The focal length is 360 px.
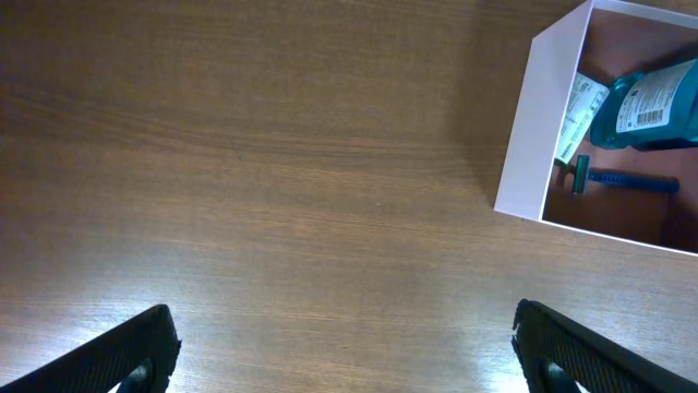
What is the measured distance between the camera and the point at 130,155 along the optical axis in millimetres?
385

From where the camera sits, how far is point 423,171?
38.8 centimetres

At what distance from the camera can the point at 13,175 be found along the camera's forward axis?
385 mm

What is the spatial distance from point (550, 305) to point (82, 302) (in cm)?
52.8

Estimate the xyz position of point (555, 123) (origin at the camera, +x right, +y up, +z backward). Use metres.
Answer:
(0.174, 0.062, -0.298)

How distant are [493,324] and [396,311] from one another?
11.1cm

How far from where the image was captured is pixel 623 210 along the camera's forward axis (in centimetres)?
38.9

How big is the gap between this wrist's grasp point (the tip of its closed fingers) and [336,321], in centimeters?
32.1

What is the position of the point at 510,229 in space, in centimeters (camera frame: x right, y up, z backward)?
(17.8, -3.6, -39.2)

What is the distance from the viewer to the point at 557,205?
1.275 feet

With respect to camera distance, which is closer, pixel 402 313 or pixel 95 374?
pixel 95 374

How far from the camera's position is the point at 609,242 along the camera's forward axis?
1.291 feet

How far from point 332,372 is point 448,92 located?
339 mm

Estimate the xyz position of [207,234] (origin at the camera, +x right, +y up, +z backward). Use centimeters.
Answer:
(-15.8, -4.1, -39.1)

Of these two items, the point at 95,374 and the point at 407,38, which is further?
the point at 407,38

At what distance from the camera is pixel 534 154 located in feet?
1.060

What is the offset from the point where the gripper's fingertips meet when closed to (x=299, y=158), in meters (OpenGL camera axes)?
(-0.055, 0.076, -0.291)

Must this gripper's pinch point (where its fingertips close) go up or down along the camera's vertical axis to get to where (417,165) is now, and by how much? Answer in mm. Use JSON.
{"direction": "up", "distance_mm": 69}

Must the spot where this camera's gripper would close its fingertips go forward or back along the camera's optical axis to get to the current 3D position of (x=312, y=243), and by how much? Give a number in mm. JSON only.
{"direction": "forward", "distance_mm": 297}

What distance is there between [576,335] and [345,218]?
32.2 cm

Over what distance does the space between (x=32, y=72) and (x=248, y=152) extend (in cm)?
24.8

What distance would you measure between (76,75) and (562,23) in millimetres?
495

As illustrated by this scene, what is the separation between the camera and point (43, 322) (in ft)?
1.298

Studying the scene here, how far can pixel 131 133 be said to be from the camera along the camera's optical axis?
38.3 cm

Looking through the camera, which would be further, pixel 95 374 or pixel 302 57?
pixel 302 57
